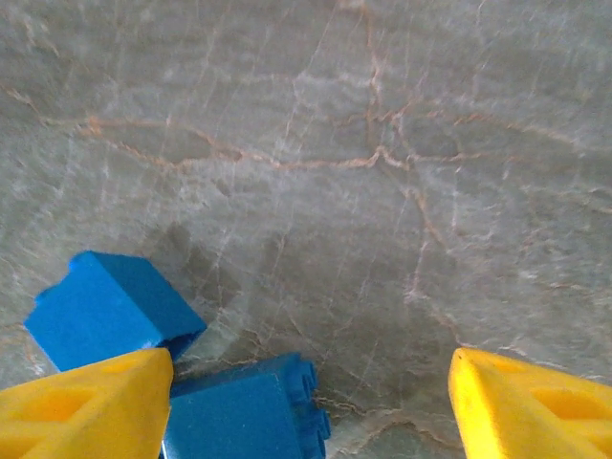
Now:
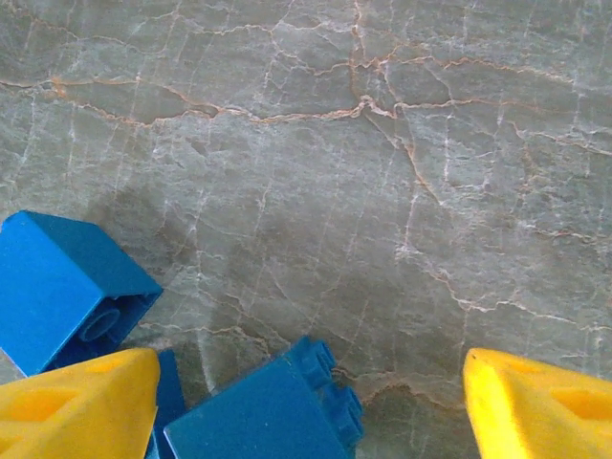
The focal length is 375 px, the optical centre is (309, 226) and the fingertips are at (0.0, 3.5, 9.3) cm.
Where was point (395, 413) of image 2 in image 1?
[400, 449]
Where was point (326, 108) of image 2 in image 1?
[343, 157]
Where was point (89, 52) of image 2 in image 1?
[124, 94]
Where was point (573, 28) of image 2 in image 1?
[576, 91]
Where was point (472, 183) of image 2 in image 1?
[478, 233]
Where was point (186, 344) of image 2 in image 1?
[206, 373]
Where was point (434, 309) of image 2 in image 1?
[439, 351]
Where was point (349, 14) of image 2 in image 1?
[367, 70]
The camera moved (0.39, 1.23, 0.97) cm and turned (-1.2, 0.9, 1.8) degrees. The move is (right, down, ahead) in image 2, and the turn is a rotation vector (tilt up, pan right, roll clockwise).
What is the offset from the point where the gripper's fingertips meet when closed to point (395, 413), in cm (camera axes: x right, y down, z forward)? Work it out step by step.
Same point in image 1: (400, 449)
Lens distortion: small
Without the rotation = (400, 449) rotated by (1.2, -0.9, -1.8) degrees = (399, 435)
Disparity in y = 435 − 413 = 22 px
Pixels from centre = 435 − 226 = 209 px
Depth = (focal length × move down − pixels from centre × move ahead) / disparity = (375 × 1.23 − 209 × 0.97) / 22 = (461.25 − 202.73) / 22 = 258.52 / 22 = 11.8 cm
Right of the camera = (x − centre x) × depth / focal length = (395 − 309) × 11.8 / 375 = 2.7 cm
Down from the camera = (y − centre y) × depth / focal length = (413 − 226) × 11.8 / 375 = 5.9 cm
Offset = (right, down, depth) − fingertips = (2.7, 5.9, 11.8) − (0.0, 3.5, 9.3) = (2.7, 2.4, 2.5) cm
Between the fingers? no
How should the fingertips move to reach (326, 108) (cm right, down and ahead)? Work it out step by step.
Same point in image 1: (343, 157)
Lens distortion: small
Without the rotation = (343, 157) rotated by (1.2, -0.9, -1.8) degrees = (335, 148)
Disparity in y = 148 − 108 = 40 px
Pixels from centre = 148 − 226 = -78 px
Depth = (focal length × move down − pixels from centre × move ahead) / disparity = (375 × 1.23 − (-78) × 0.97) / 40 = (461.25 − (-75.66)) / 40 = 536.91 / 40 = 13.4 cm
Right of the camera = (x − centre x) × depth / focal length = (326 − 309) × 13.4 / 375 = 0.6 cm
Down from the camera = (y − centre y) × depth / focal length = (108 − 226) × 13.4 / 375 = -4.2 cm
Offset = (right, down, depth) − fingertips = (0.6, -4.2, 13.4) − (0.0, 3.5, 9.3) = (0.6, -7.7, 4.1) cm
Between the fingers? no
